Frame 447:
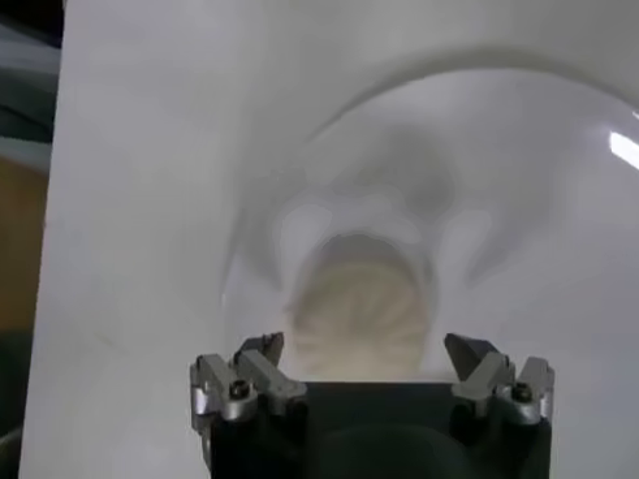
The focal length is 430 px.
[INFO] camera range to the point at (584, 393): 0.260 m
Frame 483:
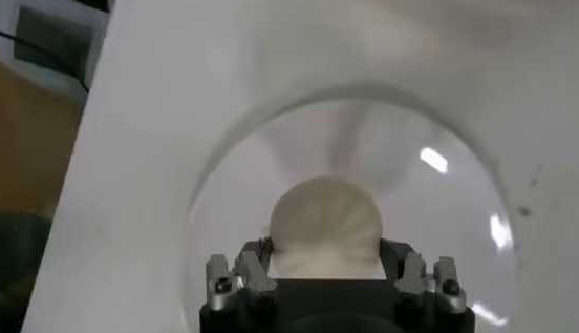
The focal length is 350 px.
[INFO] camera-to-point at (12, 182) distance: 1.058 m
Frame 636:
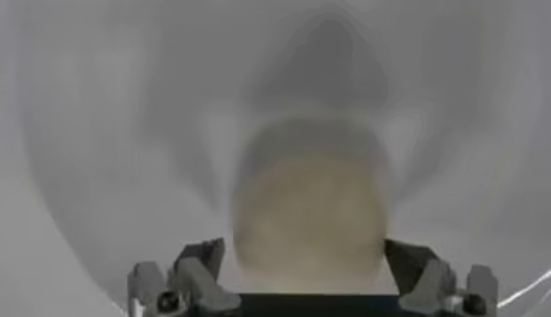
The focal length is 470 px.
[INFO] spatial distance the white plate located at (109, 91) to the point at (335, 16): 0.120 m
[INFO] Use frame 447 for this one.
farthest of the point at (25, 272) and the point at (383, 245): the point at (25, 272)
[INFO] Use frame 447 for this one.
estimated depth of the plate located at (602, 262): 0.255 m
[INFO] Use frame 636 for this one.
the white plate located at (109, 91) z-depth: 0.233 m
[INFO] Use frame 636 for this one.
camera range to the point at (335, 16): 0.239 m
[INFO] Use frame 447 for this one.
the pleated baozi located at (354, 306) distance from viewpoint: 0.254 m
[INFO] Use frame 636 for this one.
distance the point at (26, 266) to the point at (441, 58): 0.251 m
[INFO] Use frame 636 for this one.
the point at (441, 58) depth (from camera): 0.244 m
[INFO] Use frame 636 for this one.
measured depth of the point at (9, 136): 0.248 m
